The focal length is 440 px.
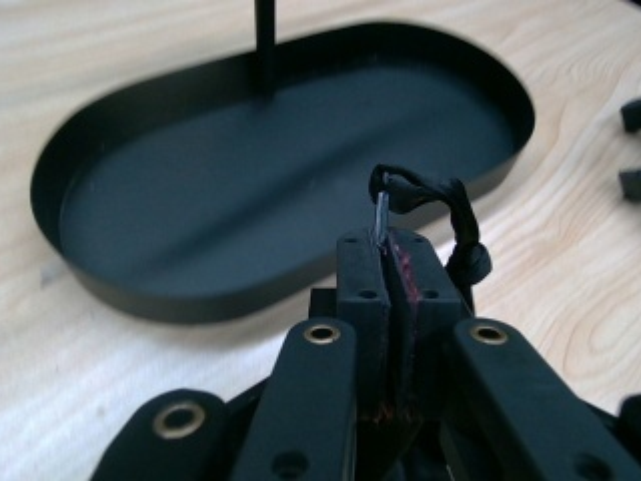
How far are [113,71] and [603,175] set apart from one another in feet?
1.127

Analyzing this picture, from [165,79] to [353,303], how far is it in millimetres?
230

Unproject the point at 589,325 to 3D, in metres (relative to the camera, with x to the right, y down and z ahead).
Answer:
(0.140, 0.044, 0.219)

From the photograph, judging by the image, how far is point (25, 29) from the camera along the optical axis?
0.324 metres

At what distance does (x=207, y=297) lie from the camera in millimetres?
181

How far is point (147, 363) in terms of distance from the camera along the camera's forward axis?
7.56 inches

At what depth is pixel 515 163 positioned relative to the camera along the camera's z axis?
0.868 ft

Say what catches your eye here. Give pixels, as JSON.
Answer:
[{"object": "black knotted cord", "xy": [463, 223]}]

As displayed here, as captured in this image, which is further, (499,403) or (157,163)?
(157,163)

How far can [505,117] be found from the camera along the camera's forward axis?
0.303 metres

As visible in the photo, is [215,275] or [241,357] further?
[215,275]

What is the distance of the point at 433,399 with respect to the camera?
0.081 metres

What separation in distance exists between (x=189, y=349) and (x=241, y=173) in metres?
0.107

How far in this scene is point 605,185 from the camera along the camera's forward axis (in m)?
0.280

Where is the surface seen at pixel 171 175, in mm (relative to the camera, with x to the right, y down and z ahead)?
(-85, -37, 252)

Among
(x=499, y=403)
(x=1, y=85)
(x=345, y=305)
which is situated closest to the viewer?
(x=499, y=403)

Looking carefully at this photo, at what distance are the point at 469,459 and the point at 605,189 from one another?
0.278 m

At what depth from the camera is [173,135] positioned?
0.270 meters
